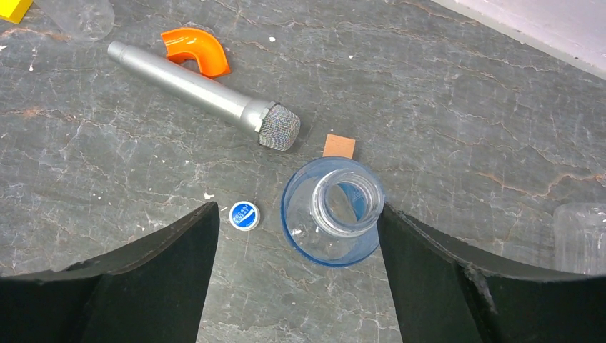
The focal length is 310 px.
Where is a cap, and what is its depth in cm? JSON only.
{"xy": [245, 217], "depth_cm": 31.4}
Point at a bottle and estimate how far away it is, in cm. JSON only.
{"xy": [350, 189], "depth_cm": 14.3}
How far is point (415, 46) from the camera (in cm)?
37.6
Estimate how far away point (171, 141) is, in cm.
34.6
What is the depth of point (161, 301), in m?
0.088
